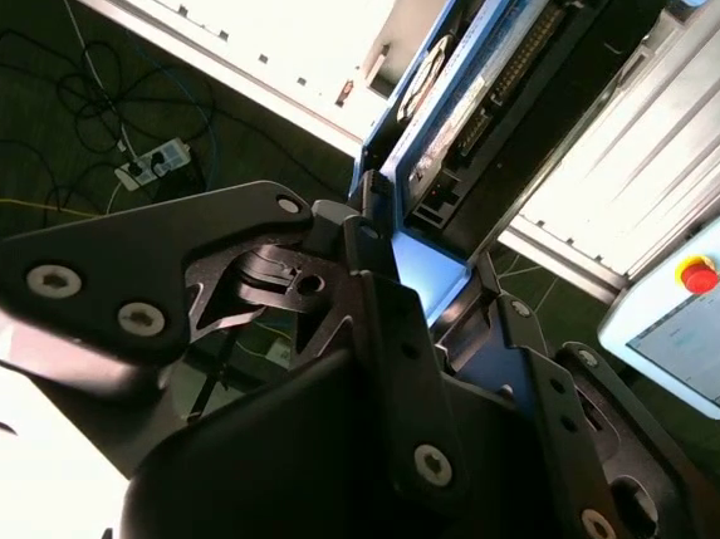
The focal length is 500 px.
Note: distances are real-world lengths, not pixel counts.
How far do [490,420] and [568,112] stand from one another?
75 millimetres

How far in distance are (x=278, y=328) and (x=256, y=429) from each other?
1640 mm

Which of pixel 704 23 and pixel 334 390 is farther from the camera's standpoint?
pixel 704 23

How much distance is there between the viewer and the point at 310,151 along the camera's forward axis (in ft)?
4.49

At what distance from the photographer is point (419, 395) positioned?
0.08 m

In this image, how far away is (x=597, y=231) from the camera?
51.1 cm

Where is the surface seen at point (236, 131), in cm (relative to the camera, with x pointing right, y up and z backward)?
(-33.6, 37.8, -135.5)

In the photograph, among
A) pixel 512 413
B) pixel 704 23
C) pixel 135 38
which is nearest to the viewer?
pixel 512 413

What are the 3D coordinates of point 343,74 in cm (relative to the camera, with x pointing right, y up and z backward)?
(-1.5, 17.9, -45.2)

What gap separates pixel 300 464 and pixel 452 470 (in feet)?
0.07

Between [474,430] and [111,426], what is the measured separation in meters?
0.06

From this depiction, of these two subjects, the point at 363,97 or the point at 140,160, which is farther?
the point at 140,160

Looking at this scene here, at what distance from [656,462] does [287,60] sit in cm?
44.0

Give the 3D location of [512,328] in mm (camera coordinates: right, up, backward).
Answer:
(35, -14, -115)

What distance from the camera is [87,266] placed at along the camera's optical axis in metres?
0.07

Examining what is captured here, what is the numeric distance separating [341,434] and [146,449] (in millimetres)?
26

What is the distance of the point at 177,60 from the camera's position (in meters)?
1.27

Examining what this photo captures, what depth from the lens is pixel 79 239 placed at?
76mm

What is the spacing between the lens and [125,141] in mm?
1402

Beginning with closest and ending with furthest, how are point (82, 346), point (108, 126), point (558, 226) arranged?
point (82, 346)
point (558, 226)
point (108, 126)

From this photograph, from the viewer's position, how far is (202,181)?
144.1cm

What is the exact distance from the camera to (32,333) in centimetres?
6.3

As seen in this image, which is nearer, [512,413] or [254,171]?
[512,413]
